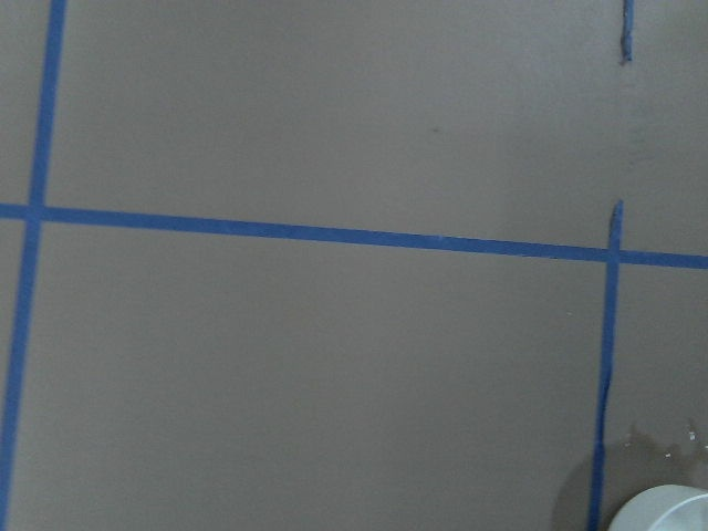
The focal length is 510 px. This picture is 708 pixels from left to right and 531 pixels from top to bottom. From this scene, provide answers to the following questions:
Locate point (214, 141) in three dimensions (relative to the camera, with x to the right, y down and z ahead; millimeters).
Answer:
(-89, -81, 326)

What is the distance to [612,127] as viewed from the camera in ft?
1.226

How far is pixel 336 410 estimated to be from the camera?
34.1 cm

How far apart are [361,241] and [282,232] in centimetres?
5.2

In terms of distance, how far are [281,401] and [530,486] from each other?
7.40 inches

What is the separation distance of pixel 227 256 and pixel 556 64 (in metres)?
0.266

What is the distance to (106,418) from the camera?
12.44 inches

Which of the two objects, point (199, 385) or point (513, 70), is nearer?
point (199, 385)

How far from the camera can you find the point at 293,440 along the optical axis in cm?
33.7

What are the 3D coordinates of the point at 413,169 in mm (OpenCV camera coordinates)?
(40, -67, 349)

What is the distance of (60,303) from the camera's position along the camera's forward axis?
0.311 metres

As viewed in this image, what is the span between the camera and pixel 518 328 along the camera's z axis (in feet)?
1.189

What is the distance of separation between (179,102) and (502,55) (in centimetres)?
22.1

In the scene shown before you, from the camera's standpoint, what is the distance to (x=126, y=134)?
31.7cm

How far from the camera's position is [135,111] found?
318 mm

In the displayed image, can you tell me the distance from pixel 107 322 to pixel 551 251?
0.299 meters

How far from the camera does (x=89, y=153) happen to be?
12.34 inches

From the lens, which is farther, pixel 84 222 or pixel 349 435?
pixel 349 435

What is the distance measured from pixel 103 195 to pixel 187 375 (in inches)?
4.83

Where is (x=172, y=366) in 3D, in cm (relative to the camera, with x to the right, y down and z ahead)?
(-11.4, 6.2, 32.3)

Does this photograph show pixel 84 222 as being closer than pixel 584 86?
Yes
